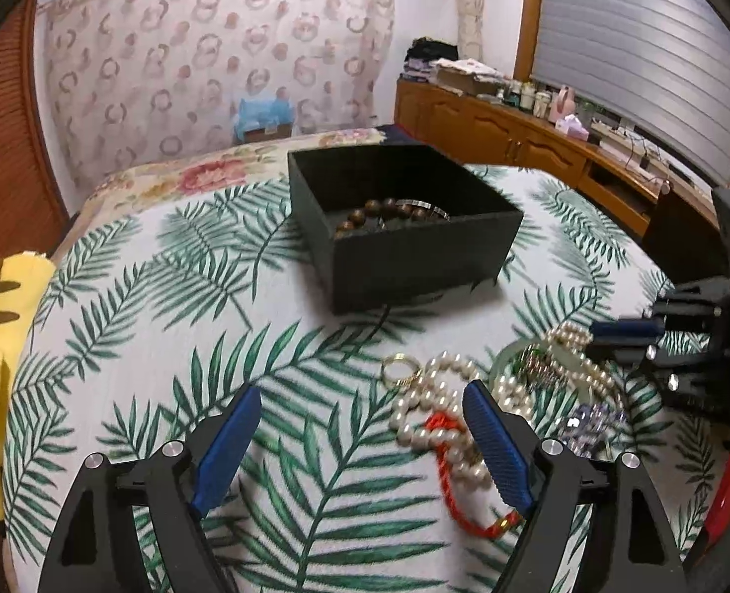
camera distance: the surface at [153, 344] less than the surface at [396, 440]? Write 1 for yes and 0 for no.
0
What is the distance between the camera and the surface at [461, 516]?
Around 103 millimeters.
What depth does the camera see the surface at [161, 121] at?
That's 1357 millimeters.
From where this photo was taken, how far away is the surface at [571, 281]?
Maybe 221 millimeters.
